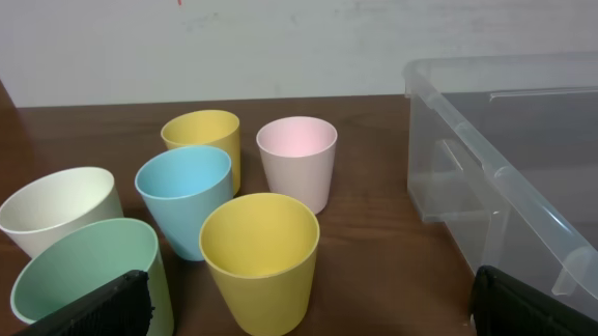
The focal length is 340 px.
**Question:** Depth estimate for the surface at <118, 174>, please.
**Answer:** 422 mm

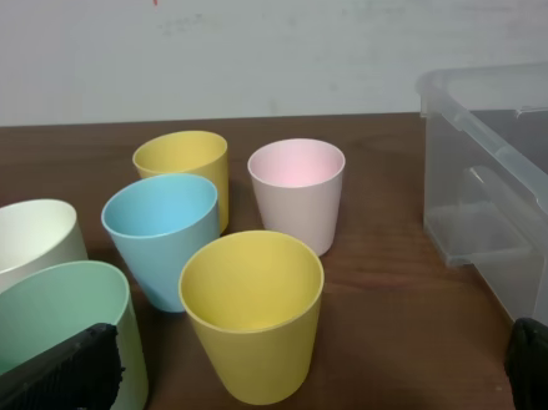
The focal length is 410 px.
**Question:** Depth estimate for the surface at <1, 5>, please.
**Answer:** 533 mm

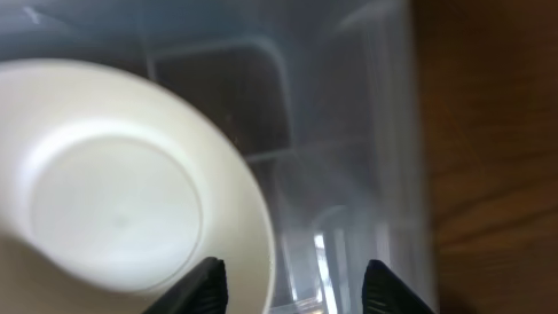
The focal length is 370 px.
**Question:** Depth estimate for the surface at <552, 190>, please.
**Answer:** 251 mm

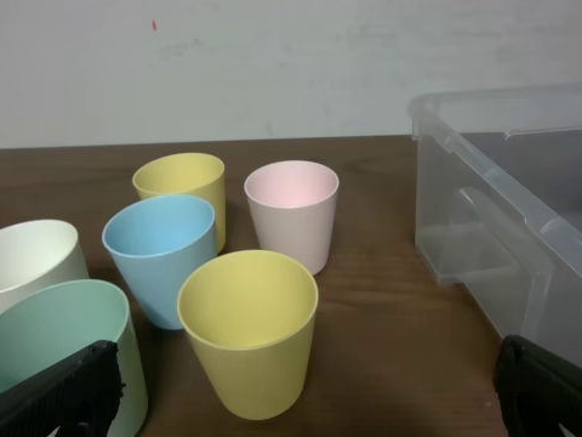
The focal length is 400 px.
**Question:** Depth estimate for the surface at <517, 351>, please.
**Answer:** 80 mm

